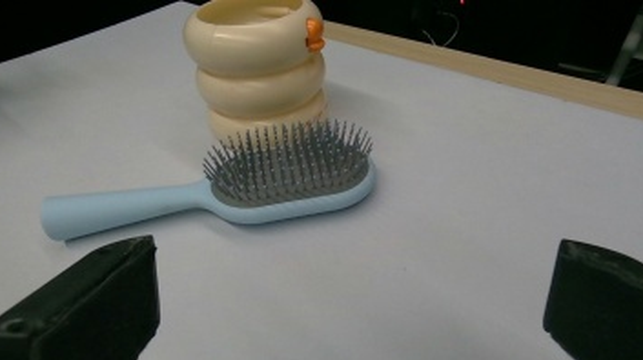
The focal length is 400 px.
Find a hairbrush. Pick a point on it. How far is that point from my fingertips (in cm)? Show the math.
Where the fingertips would meet: pixel (342, 241), depth: about 11.2 cm
Hairbrush: pixel (290, 170), depth: about 26.2 cm
Ahead = object depth - fingertip depth = 26.2 - 11.2 = 15.0 cm
Right of the fingertips: about -2.2 cm
Down from the fingertips: about -3.8 cm
Distance = sqrt(ahead^2 + right^2 + down^2) = sqrt(15.0^2 + (-2.2)^2 + (-3.8)^2) = 15.6 cm
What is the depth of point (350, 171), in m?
0.262
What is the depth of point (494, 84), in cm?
37.3
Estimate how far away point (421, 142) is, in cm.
31.5
